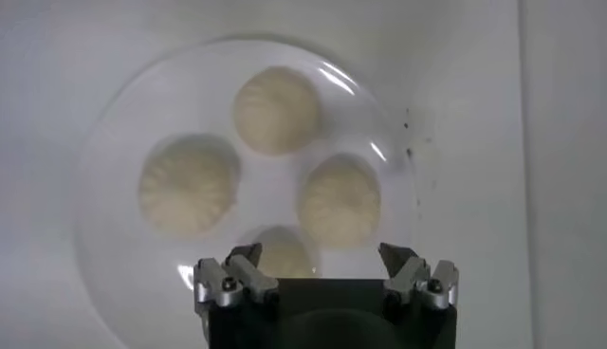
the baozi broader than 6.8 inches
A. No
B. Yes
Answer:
A.
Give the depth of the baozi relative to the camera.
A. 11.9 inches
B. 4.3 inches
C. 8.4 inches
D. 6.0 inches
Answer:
A.
